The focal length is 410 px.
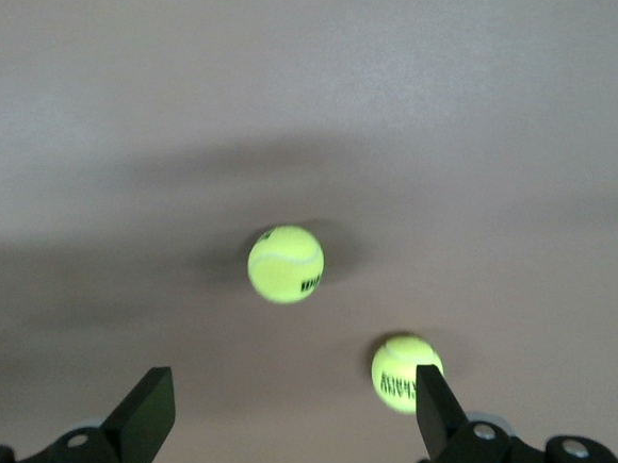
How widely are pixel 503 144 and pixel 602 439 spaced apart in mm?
357

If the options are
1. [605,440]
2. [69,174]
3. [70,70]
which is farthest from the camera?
[605,440]

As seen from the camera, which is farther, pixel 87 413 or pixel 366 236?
pixel 87 413

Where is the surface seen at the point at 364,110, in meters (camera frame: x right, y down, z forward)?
(0.051, -0.110, 0.371)

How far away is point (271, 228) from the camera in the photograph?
408mm

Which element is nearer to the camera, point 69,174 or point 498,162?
point 498,162

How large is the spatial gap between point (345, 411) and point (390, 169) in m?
0.273

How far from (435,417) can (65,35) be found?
42.3cm

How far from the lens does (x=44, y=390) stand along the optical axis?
1.561 feet

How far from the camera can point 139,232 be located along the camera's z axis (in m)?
0.417

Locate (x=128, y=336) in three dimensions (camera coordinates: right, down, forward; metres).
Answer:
(-0.194, 0.114, 0.450)

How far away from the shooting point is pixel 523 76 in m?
0.355

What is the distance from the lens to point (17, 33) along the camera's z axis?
371 mm

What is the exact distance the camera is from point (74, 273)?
433mm

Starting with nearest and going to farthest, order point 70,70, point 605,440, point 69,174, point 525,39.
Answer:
point 525,39, point 70,70, point 69,174, point 605,440

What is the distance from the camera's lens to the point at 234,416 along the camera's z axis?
471mm

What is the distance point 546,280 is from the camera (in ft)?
1.330

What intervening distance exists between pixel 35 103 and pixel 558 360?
1.910 feet

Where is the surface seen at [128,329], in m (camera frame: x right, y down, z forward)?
(-0.193, 0.105, 0.448)

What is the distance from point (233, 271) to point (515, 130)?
0.302 meters

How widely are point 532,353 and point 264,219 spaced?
31.4cm

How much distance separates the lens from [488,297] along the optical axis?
41.4 centimetres

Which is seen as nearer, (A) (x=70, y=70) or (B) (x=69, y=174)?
(A) (x=70, y=70)
